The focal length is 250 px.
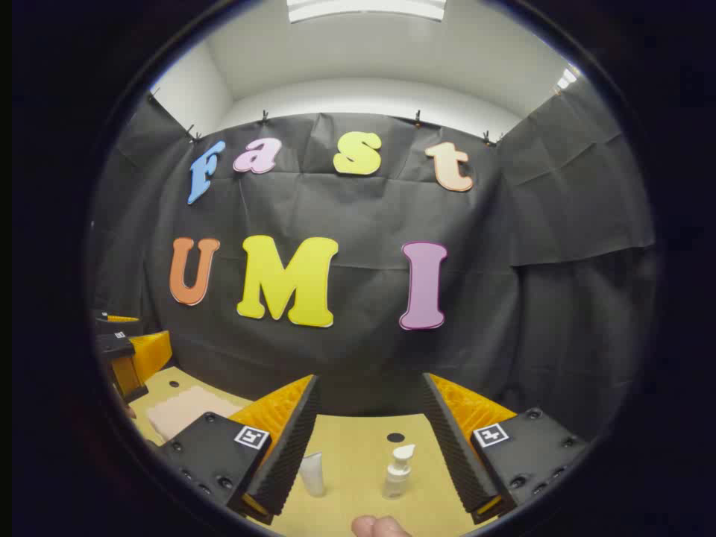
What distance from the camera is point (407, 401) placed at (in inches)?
28.61

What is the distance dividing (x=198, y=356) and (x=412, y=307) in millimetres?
806

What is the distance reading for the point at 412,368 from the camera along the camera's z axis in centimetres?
73.5

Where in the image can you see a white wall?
[370,98]

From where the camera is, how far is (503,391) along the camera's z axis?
741 mm

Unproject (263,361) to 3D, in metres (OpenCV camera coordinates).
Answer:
(-0.326, 0.350, 0.736)

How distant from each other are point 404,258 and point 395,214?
0.566 feet

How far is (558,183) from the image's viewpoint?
625 millimetres

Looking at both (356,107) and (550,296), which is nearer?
(550,296)

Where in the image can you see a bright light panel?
[366, 7]

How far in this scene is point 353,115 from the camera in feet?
2.787

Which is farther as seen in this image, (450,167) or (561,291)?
(450,167)

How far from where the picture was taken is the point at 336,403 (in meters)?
0.718

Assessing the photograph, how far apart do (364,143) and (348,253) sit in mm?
504

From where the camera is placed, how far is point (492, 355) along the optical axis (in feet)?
2.467

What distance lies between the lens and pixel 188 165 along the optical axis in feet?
2.591

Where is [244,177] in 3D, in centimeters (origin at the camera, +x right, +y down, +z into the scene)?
(-43.2, -40.2, 80.9)

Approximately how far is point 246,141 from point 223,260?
1.932ft

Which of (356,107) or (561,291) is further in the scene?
(356,107)
